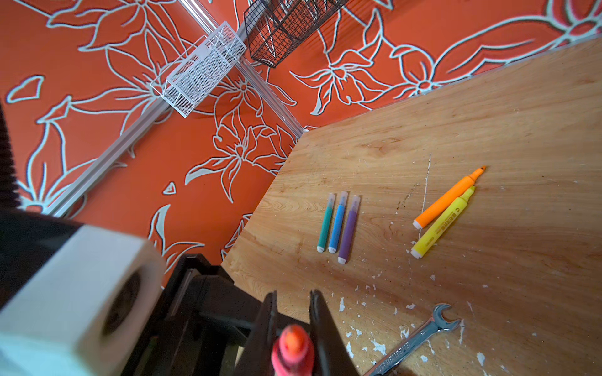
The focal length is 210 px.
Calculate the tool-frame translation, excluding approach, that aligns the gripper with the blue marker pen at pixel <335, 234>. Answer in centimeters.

To center the blue marker pen at pixel <335, 234> on the tool axis, the gripper moves 8.5 centimeters to the right and 18.4 centimeters down.

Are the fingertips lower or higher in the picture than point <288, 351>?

In the picture, the fingertips appear higher than point <288, 351>.

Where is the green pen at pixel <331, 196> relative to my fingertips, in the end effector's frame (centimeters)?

In the end effector's own frame, reaching the green pen at pixel <331, 196> takes a move of 9.3 centimeters to the right, 16.5 centimeters down and 36.8 centimeters forward.

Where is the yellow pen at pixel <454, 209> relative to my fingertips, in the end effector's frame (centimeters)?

The TCP reaches the yellow pen at pixel <454, 209> after a tool-frame translation of 22.4 centimeters to the right, 7.4 centimeters down and 17.8 centimeters forward.

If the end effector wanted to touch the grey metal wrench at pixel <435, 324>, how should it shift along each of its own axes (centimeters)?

You'd move 16.3 centimeters to the right, 15.5 centimeters down and 8.2 centimeters forward.

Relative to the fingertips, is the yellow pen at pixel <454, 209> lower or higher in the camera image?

In the camera image, the yellow pen at pixel <454, 209> appears higher than the fingertips.

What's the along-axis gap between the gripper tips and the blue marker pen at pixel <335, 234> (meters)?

0.263 meters along the approach axis.

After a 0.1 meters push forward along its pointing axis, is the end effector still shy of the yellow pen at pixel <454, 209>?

Yes

